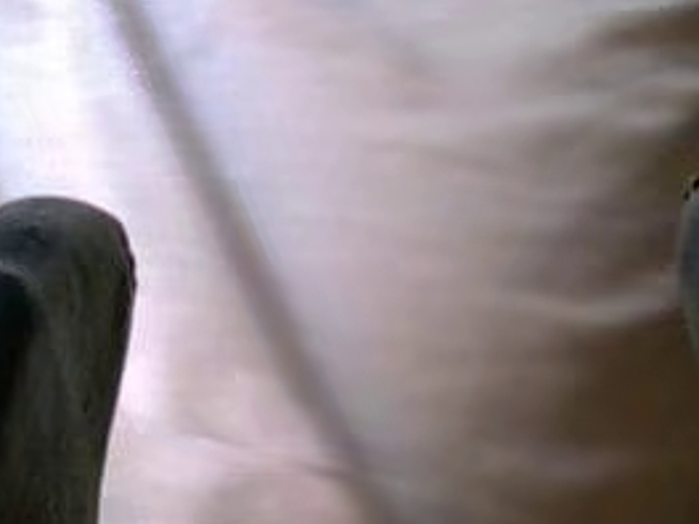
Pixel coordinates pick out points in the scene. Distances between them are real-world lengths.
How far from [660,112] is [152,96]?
0.454ft

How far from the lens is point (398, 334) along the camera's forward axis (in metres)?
0.240

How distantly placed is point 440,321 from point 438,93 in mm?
75

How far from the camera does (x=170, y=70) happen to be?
312 mm

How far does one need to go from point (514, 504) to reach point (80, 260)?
6.12 inches

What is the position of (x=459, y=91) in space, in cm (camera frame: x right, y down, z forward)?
(3.0, -4.5, 28.9)

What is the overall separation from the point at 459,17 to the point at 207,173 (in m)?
0.087

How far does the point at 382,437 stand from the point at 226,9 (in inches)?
6.25

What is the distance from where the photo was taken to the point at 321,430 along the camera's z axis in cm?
22.2

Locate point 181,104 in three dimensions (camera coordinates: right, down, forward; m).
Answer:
(-0.045, -0.042, 0.301)

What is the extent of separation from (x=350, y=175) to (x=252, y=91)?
0.150 feet

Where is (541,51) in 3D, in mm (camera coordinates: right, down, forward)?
(53, -57, 296)

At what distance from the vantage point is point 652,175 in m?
0.270

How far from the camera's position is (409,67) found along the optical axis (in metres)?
0.298

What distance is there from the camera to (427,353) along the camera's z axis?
237 mm

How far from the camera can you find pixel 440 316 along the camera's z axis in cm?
24.3

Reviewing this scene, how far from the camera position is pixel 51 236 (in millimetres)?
84

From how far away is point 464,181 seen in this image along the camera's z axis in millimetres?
268
